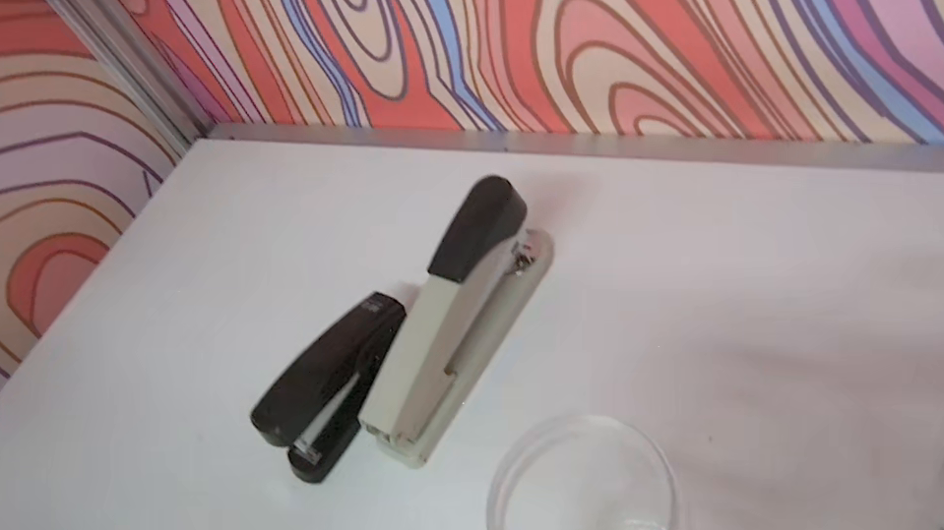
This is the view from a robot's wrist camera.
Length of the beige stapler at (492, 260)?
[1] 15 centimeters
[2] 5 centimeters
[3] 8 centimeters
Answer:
1
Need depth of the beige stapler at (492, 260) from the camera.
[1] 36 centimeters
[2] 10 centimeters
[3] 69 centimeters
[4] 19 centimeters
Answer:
1
